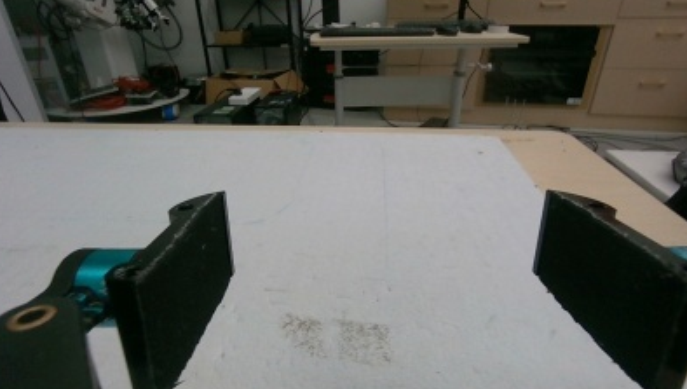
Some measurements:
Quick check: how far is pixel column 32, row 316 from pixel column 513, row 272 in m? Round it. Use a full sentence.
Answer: The segment joining pixel column 32, row 316 and pixel column 513, row 272 has a length of 0.21 m.
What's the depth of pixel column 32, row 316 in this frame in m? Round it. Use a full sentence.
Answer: The estimated depth of pixel column 32, row 316 from the camera is 0.06 m.
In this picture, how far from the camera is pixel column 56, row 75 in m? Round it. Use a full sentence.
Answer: The distance from the camera to pixel column 56, row 75 is 2.53 m.
